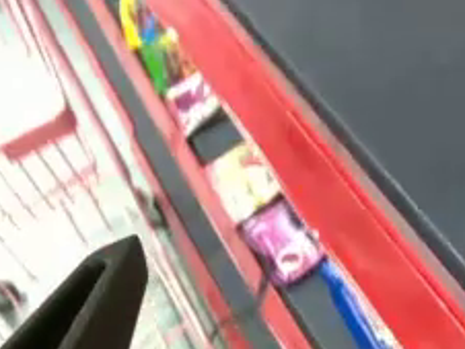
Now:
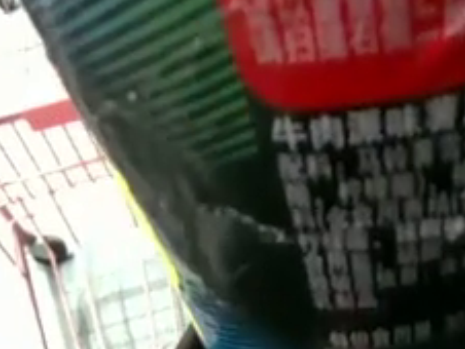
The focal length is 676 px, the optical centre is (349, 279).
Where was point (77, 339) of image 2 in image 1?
out of view
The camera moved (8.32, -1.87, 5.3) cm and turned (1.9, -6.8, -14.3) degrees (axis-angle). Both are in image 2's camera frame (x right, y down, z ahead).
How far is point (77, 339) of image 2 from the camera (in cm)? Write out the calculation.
Same point in image 1: out of view, so can't triangulate
Depth by eye ~ 121.5 cm
